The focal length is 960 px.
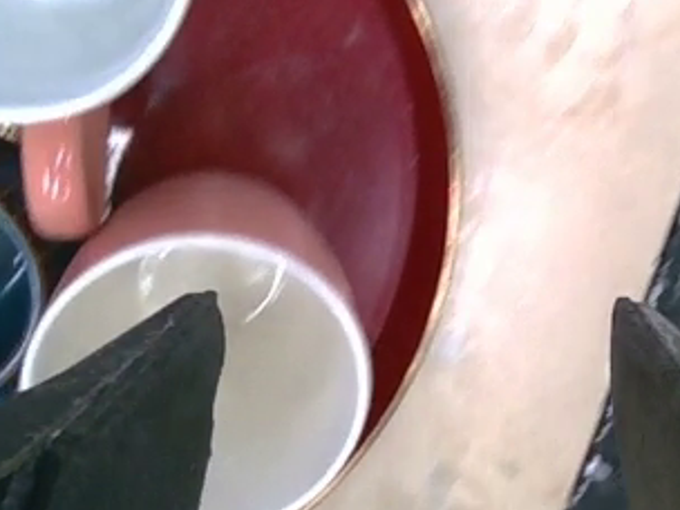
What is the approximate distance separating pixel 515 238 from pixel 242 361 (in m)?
0.117

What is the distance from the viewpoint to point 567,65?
333mm

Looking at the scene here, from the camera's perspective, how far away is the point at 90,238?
0.259 metres

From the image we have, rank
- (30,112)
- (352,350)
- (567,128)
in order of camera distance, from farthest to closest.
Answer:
(567,128) > (352,350) > (30,112)

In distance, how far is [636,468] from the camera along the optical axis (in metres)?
0.127

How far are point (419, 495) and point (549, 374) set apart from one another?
6.9 cm

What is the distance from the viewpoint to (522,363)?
14.53 inches

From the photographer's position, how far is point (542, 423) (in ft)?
1.242

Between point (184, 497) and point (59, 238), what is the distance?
0.131m

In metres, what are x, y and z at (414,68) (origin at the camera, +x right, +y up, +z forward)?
(0.025, 0.062, 0.314)

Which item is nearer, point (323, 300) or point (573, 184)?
point (323, 300)

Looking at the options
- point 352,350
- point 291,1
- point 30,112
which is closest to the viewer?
point 30,112

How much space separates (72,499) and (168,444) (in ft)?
0.097

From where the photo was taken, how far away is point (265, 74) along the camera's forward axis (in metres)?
0.320

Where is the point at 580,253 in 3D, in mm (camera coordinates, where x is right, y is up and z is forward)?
(91, 0, 357)

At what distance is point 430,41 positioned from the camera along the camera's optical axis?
0.983ft

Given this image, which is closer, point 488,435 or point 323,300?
point 323,300

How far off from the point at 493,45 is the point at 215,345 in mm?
211

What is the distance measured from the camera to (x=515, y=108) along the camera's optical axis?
0.336m

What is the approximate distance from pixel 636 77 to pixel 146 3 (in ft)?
0.595

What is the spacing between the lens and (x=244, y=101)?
0.323m

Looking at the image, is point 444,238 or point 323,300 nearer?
point 323,300

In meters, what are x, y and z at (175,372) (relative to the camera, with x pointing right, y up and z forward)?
(-0.020, -0.015, 0.128)
